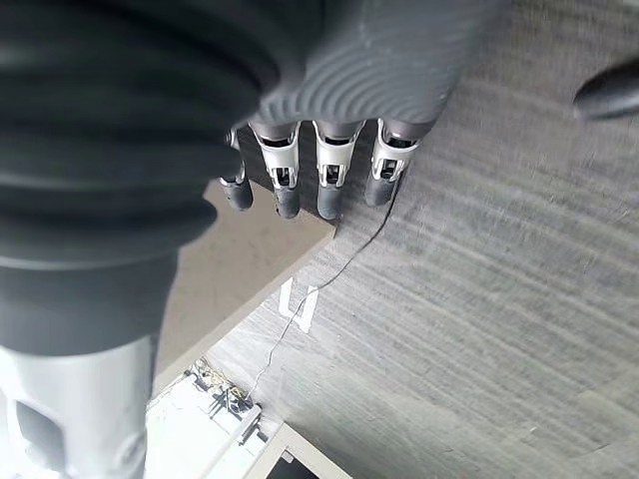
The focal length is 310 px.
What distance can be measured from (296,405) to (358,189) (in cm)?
131.8

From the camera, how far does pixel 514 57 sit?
504 millimetres

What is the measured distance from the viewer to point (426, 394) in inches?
41.19

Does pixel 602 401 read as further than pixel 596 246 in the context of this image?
Yes

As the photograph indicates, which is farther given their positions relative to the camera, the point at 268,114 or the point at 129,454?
the point at 268,114

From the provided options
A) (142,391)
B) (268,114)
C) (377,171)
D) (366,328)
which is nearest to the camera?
(142,391)

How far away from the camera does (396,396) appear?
113.8cm

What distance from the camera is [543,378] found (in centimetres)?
77.2

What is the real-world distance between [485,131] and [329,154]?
1.791ft

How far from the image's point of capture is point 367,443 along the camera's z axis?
1440mm

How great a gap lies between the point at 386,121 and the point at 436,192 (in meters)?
0.610

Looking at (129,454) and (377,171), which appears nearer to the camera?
(129,454)

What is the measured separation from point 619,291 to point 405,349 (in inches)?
21.25

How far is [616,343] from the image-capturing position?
63.4 centimetres

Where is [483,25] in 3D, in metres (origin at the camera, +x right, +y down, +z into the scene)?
(0.049, -0.064, 0.086)

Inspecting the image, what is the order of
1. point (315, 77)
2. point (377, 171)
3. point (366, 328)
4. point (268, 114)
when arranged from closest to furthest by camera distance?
point (315, 77)
point (268, 114)
point (377, 171)
point (366, 328)

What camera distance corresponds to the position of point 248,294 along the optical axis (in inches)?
25.67

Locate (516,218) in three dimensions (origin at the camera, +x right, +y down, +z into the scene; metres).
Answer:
(0.419, -0.076, 0.624)

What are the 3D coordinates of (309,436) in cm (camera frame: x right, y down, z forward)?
(2.5, 101.5, 178.1)

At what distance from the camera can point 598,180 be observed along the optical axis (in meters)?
0.522

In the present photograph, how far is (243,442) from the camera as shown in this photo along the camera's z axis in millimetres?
2043

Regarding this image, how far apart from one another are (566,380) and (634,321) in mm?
221

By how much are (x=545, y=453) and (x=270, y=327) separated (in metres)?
1.013
